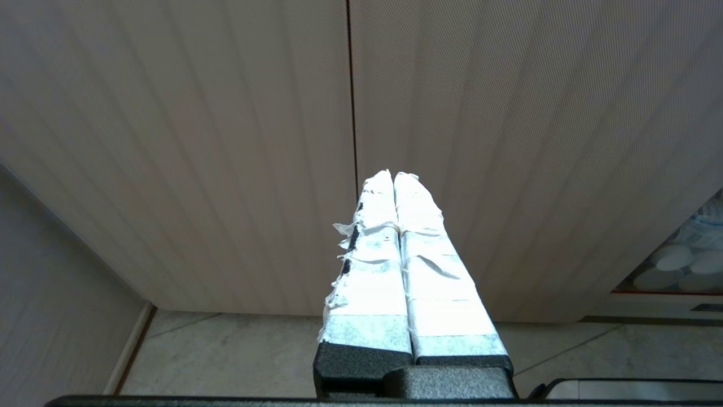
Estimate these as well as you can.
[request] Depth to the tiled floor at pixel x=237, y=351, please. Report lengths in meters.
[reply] 0.745 m.
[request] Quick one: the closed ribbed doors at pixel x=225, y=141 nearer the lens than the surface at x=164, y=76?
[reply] no
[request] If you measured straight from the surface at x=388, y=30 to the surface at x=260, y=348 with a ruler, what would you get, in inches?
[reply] About 26.0 in.
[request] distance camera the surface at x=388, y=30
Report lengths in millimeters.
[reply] Close to 292 mm.
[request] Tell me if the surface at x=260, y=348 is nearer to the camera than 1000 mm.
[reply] yes
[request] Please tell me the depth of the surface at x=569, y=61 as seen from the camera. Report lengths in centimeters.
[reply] 30.5 cm.
